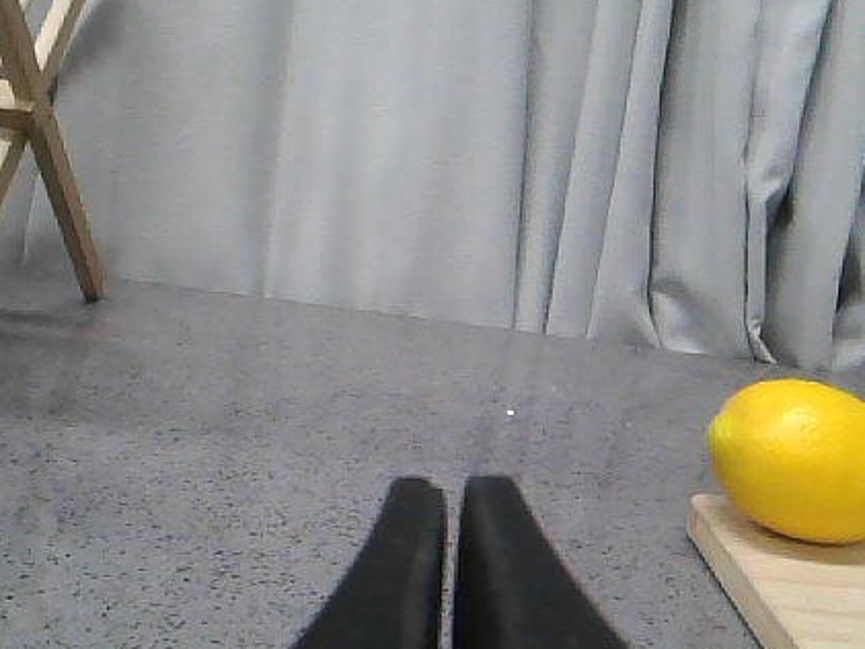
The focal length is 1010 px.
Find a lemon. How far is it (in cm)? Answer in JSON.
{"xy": [808, 456], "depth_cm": 39.4}
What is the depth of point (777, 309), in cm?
79.6
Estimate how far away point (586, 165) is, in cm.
76.0
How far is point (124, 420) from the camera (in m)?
0.499
